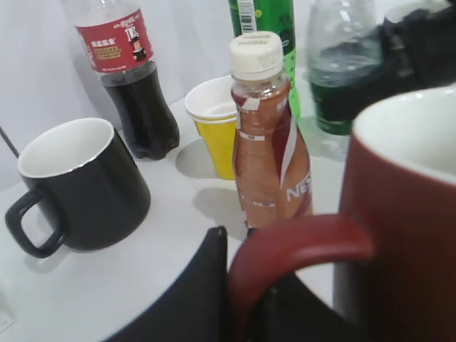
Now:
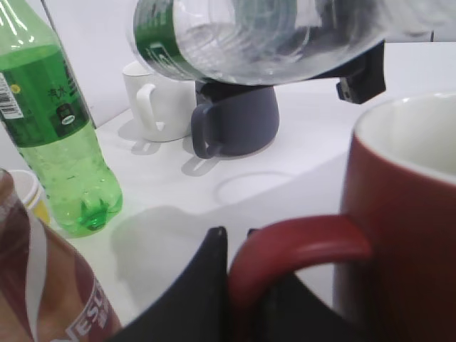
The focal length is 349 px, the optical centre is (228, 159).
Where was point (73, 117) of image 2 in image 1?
[288, 41]
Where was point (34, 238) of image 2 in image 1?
[292, 122]
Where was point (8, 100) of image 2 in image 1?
[250, 21]
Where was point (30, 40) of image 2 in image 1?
out of view
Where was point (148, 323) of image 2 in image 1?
on the gripper
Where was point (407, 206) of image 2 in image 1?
on the gripper
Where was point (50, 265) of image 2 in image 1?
[297, 142]
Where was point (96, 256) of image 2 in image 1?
hidden
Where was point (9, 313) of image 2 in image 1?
[271, 165]
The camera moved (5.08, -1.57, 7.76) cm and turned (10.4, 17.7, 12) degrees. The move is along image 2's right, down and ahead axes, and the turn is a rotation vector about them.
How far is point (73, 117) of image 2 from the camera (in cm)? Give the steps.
Match in image 1: (288, 41)
Lens distortion: small
Corrected for the turn = (288, 41) rotated by (-10.4, -17.7, -12) degrees = (161, 110)
Disparity in x = 161 - 73 = 88 px
Pixels from centre = 161 - 228 = -67 px
Depth = (focal length * move right - pixels from centre * move ahead) / disparity = (349 * 5.08 - (-67) * 7.76) / 88 = (1772.92 - (-519.92)) / 88 = 2292.84 / 88 = 26.1 cm
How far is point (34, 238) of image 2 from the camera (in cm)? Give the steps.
Match in image 1: (292, 122)
Lens distortion: small
Corrected for the turn = (292, 122) rotated by (-10.4, -17.7, -12) degrees = (181, 185)
Disparity in x = 181 - 34 = 147 px
Pixels from centre = 181 - 228 = -47 px
Depth = (focal length * move right - pixels from centre * move ahead) / disparity = (349 * 5.08 - (-47) * 7.76) / 147 = (1772.92 - (-364.72)) / 147 = 2137.64 / 147 = 14.5 cm
